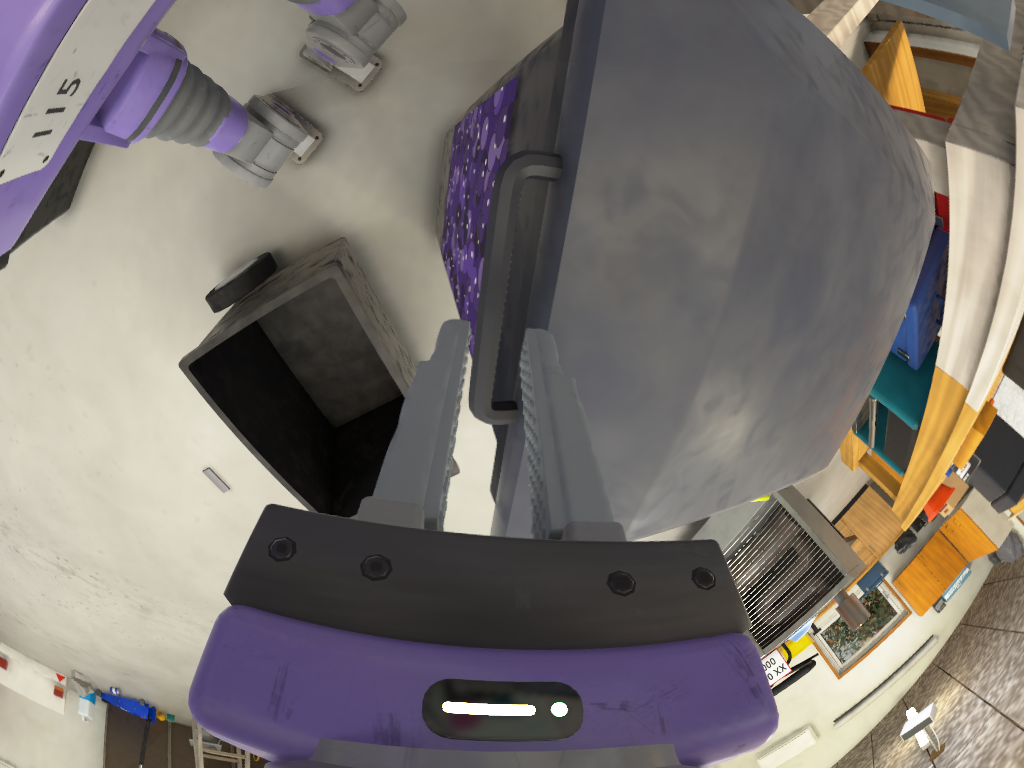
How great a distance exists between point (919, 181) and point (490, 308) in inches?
15.17

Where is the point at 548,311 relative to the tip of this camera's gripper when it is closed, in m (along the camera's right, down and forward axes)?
(0.024, -0.019, 0.032)

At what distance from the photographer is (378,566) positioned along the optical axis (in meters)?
0.054

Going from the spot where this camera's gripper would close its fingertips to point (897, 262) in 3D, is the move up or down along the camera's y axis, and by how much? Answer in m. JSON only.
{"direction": "up", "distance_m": 0.081}

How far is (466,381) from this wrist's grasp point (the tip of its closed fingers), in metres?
1.022

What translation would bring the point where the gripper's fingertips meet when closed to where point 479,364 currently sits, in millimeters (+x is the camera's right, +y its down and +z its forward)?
(-11, 7, 48)

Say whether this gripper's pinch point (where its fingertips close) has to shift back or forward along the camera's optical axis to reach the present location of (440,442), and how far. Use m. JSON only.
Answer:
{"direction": "back", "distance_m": 0.071}

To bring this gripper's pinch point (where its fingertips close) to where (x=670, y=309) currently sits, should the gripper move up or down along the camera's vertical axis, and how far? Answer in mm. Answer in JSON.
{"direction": "up", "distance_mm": 19}

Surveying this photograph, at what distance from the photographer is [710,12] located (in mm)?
112

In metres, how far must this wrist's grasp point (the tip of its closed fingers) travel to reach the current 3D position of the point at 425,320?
0.912

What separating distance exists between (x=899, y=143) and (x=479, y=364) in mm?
371

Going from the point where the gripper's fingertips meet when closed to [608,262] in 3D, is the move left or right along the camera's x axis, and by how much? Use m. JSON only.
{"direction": "right", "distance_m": 0.051}

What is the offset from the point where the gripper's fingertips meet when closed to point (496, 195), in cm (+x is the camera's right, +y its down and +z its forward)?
(0.0, -6.8, 0.5)

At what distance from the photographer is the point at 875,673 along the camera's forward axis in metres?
2.880

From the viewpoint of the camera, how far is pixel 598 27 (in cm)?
12.8

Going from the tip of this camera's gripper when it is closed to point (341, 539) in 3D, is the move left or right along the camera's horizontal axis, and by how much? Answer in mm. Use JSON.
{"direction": "left", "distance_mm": 20}

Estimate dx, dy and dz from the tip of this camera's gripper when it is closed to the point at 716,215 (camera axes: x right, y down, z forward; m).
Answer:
(0.098, -0.059, -0.008)

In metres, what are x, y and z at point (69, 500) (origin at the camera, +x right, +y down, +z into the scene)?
(-1.695, 0.446, 0.871)

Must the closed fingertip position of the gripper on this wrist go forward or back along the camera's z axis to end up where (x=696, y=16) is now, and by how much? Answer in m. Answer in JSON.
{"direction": "back", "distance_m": 0.052}

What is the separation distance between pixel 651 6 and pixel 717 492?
30.6cm
